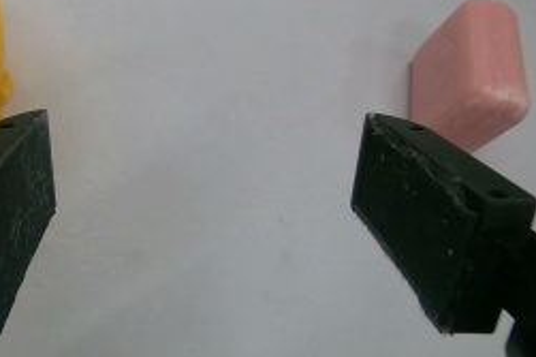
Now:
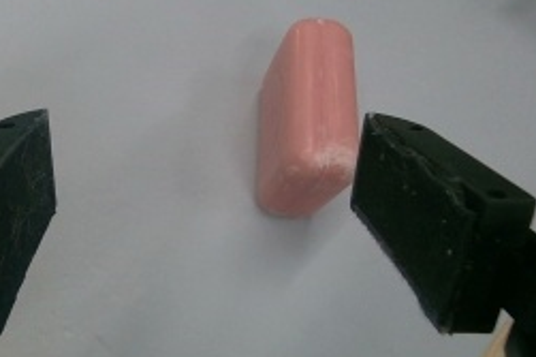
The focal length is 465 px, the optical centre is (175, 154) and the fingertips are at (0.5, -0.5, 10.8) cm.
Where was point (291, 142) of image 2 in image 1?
[470, 81]
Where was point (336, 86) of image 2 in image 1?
[507, 48]
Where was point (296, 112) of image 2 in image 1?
[474, 60]
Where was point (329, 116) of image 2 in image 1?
[504, 66]
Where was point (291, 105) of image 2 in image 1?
[468, 56]
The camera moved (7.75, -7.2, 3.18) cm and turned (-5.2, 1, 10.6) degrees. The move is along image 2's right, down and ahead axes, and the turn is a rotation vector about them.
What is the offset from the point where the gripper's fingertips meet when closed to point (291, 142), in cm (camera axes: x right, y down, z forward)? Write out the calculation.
In image 1: (470, 81)
Lens distortion: small
With the camera's turn undone = (470, 81) rotated by (5.2, -1, -10.6) degrees = (443, -15)
Parallax in y = -15 - 142 = -157 px
Pixels from centre = -15 - 154 = -169 px
Depth = (focal length * move down - pixels from centre * move ahead) / parallax = (465 * (-7.2) - (-169) * 3.18) / (-157) = (-3348 - (-537.42)) / (-157) = -2810.58 / (-157) = 17.9 cm
Right of the camera = (x - centre x) * depth / focal length = (291 - 175) * 17.9 / 465 = 4.5 cm
Down from the camera = (y - centre y) * depth / focal length = (142 - 154) * 17.9 / 465 = -0.5 cm
From the fingertips = (right, down, depth) - fingertips = (4.5, -0.5, 17.9) - (0.5, -0.5, 10.8) = (4.0, 0.0, 7.1) cm
Would closing now pinch that exact spot? no
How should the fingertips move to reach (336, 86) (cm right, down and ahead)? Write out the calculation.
In image 1: (507, 48)
Lens distortion: small
With the camera's turn undone = (507, 48) rotated by (5.2, -1, -10.6) degrees = (476, -56)
Parallax in y = -56 - 86 = -142 px
Pixels from centre = -56 - 154 = -210 px
Depth = (focal length * move down - pixels from centre * move ahead) / parallax = (465 * (-7.2) - (-210) * 3.18) / (-142) = (-3348 - (-667.8)) / (-142) = -2680.2 / (-142) = 18.9 cm
Right of the camera = (x - centre x) * depth / focal length = (336 - 175) * 18.9 / 465 = 6.5 cm
Down from the camera = (y - centre y) * depth / focal length = (86 - 154) * 18.9 / 465 = -2.8 cm
From the fingertips = (right, down, depth) - fingertips = (6.5, -2.8, 18.9) - (0.5, -0.5, 10.8) = (6.0, -2.3, 8.1) cm
Would closing now pinch that exact spot? no
